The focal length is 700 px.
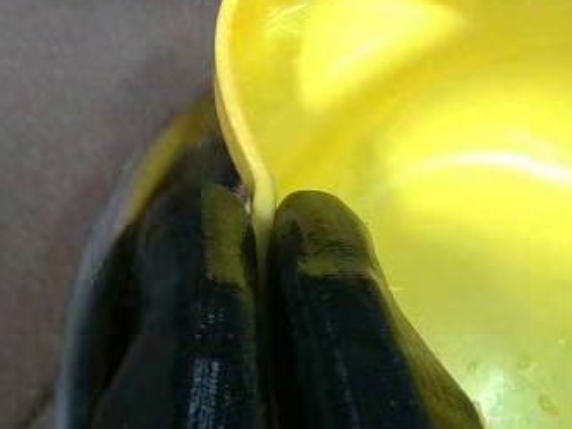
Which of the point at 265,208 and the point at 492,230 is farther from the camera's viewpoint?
the point at 492,230

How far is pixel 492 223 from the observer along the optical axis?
145 mm

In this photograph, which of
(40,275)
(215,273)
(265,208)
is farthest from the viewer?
(40,275)

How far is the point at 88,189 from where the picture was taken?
13.4 centimetres

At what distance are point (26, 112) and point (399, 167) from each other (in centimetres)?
7.7

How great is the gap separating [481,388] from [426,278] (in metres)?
0.022

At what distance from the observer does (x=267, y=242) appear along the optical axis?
0.094 metres

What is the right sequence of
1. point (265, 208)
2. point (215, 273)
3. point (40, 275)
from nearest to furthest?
point (215, 273), point (265, 208), point (40, 275)

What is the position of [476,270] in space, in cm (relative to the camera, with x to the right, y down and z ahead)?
(3.7, 1.1, 14.1)

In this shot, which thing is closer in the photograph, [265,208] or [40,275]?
[265,208]

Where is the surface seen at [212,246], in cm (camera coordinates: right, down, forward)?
(-0.8, 0.3, 7.6)

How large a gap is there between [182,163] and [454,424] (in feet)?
0.261

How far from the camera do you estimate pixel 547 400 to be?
0.443 feet

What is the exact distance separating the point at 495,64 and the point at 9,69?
9.8 centimetres

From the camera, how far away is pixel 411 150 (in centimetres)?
14.4

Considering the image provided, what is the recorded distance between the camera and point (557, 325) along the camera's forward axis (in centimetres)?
14.1

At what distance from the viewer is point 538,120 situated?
146mm

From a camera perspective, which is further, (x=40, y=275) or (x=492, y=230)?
(x=492, y=230)

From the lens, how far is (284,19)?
130 mm

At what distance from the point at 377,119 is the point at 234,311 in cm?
8.2

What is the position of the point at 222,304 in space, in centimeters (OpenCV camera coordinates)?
(-0.6, 0.9, 6.6)

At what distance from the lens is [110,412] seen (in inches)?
2.36
